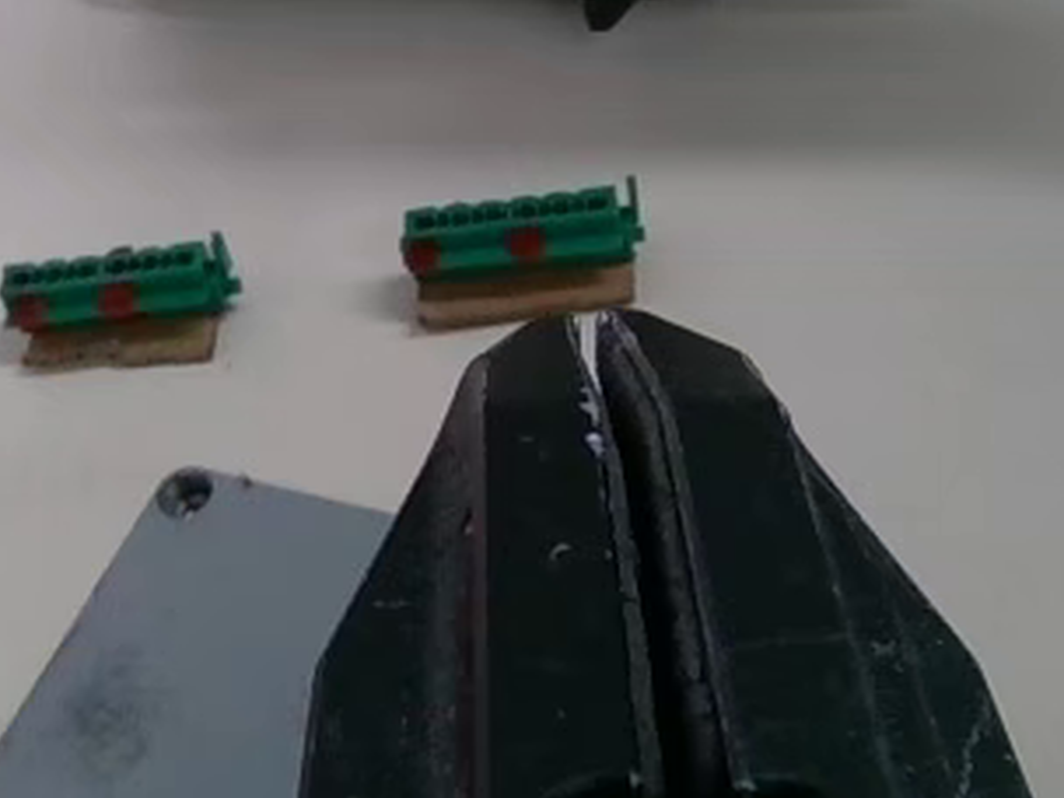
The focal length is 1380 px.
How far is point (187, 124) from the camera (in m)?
0.34
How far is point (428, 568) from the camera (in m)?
0.07
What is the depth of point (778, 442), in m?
0.07
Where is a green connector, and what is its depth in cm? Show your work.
Position in the image: (568, 229)
Opposite edges: (402, 252), (638, 220)
Size in pixels = √((638 − 402)² + (252 − 220)²) = 238 px
Actual size ≈ 4.8 cm
Depth = focal length × actual size / size in pixels = 1380 × 4.8 / 238 = 27.8 cm
